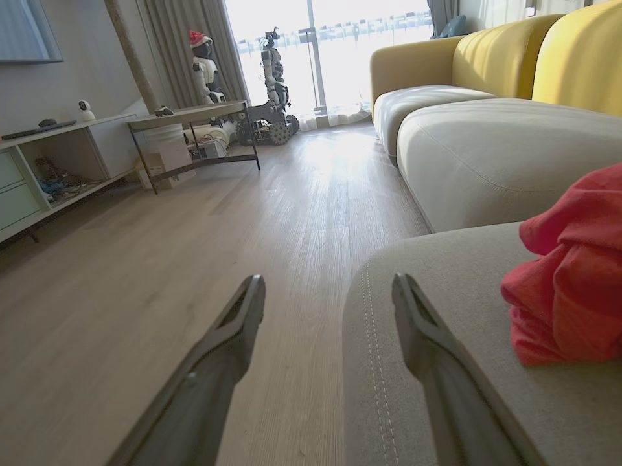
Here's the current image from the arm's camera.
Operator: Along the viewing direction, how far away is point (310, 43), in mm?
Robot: Relative to the camera, point (310, 43) sits at a depth of 3244 mm.
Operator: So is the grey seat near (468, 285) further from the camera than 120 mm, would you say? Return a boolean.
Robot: true
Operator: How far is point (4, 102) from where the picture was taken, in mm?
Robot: The camera depth at point (4, 102) is 1724 mm.
